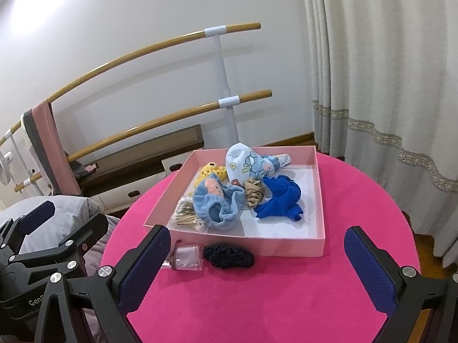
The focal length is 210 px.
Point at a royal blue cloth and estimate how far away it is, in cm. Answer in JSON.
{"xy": [280, 199], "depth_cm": 32.0}
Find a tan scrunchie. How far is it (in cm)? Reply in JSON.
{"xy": [253, 194], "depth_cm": 34.6}
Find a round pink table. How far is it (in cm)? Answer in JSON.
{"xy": [275, 304], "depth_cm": 21.6}
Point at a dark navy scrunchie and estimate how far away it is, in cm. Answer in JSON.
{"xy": [228, 256], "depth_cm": 25.5}
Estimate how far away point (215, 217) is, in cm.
32.0
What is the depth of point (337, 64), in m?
1.13
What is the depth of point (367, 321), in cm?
16.8
